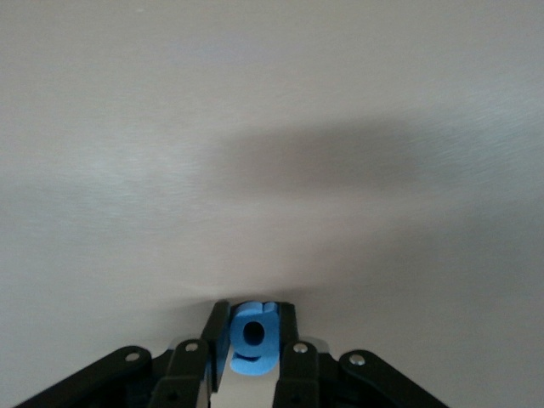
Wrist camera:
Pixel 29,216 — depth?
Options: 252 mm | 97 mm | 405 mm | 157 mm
157 mm
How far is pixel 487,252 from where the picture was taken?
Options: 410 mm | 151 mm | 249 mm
151 mm
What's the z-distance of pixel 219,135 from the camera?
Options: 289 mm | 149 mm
149 mm
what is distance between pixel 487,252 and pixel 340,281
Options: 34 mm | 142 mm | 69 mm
69 mm
